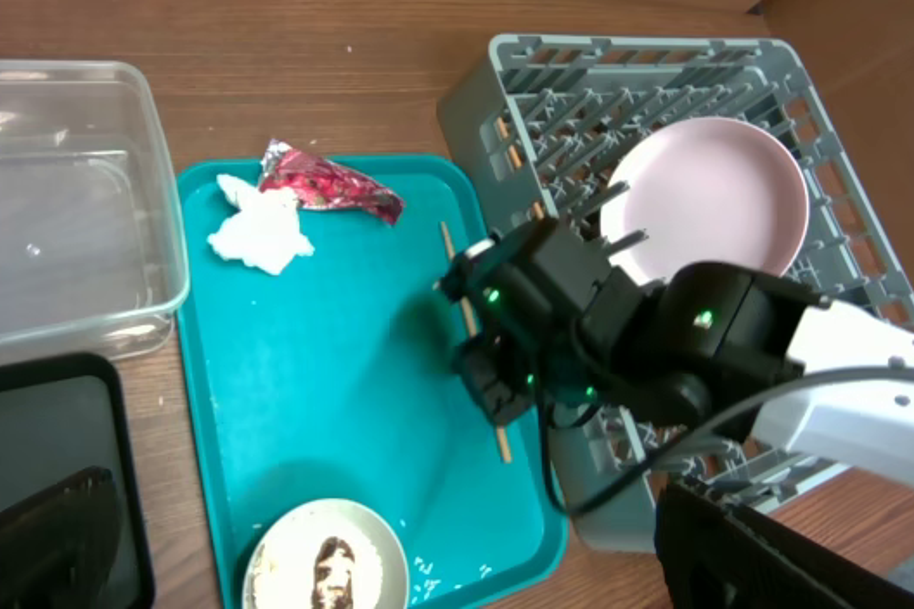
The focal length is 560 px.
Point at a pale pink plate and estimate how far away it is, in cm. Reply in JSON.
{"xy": [714, 199], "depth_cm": 54.1}
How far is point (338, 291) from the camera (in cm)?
51.0
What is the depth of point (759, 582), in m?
0.070
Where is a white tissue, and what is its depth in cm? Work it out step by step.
Position in the image: (260, 237)
Endpoints: (254, 264), (270, 190)
Apparent size = sqrt((270 - 254)**2 + (264 - 190)**2) = 76 px
Real size ~ 6.5 cm
Distance from the camera = focal length * real size / apparent size = 560 * 6.5 / 76 = 47.9 cm
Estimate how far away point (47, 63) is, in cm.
37.4
